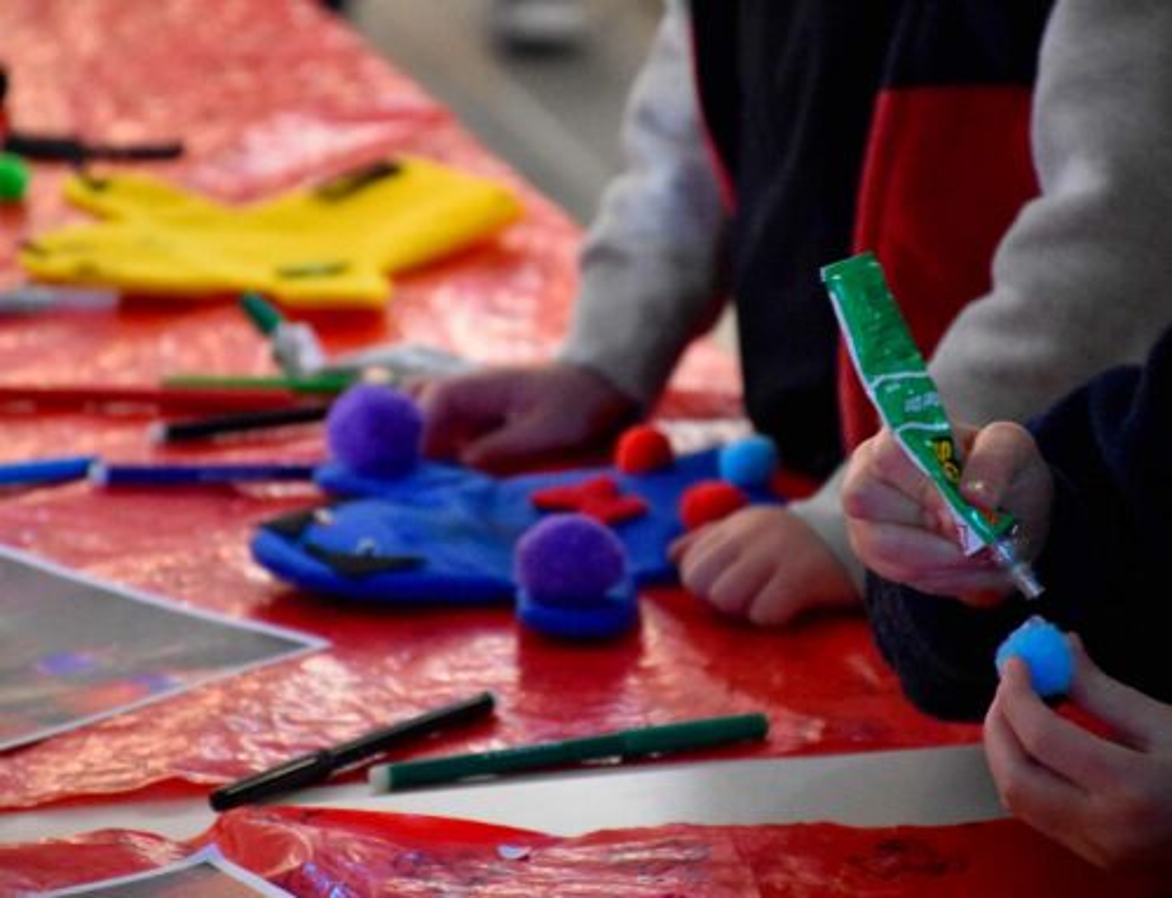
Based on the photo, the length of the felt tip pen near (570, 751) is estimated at 0.15 metres.
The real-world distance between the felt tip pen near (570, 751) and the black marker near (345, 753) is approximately 0.08 metres.
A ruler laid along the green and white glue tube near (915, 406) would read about 0.12 metres.
